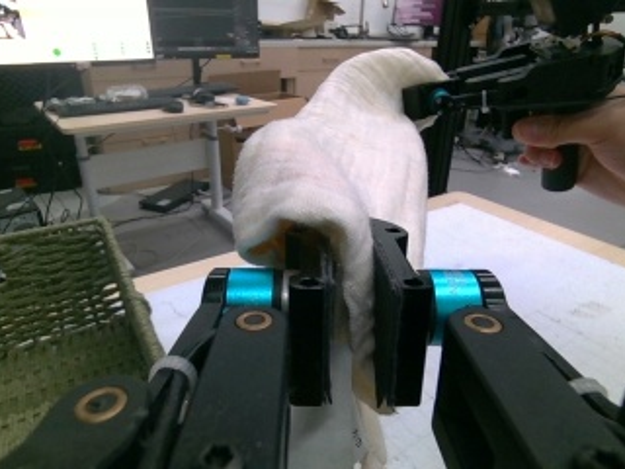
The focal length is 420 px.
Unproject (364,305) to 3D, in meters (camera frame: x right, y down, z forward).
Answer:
(0.011, 0.015, 0.091)

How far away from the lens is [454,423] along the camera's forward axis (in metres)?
0.071

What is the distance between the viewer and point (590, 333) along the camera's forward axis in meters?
0.447

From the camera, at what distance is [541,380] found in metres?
0.057

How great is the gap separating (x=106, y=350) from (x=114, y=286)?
6.1 centimetres

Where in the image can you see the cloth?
(346, 167)

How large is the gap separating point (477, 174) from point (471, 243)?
253.6 cm

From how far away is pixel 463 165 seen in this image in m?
3.167

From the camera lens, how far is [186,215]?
7.434ft

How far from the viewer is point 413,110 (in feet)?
0.999

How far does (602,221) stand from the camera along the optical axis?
7.523 feet

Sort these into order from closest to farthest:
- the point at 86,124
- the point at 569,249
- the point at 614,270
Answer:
the point at 614,270 → the point at 569,249 → the point at 86,124

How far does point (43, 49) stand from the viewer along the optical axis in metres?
1.429

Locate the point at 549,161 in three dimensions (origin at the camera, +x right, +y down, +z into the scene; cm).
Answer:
(17.6, -5.5, 31.8)

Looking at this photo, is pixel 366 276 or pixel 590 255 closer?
pixel 366 276

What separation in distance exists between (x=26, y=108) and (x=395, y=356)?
10.060 ft

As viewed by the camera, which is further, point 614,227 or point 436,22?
point 436,22

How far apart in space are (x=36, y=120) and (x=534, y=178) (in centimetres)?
316.1
